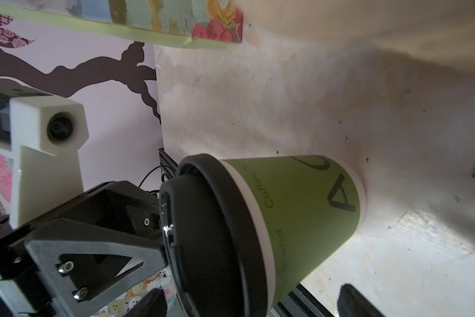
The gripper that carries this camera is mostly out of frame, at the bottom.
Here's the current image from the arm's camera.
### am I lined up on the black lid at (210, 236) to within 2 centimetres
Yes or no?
no

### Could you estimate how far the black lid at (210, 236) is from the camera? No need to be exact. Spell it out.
eight centimetres

